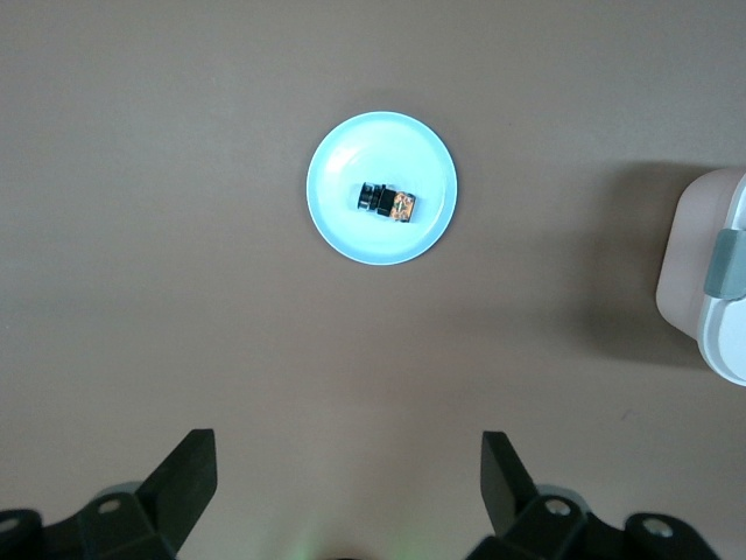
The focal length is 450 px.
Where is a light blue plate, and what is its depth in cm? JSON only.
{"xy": [381, 148], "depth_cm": 55.7}
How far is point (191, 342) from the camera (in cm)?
63.0
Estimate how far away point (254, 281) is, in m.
0.607
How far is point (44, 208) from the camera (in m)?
0.601
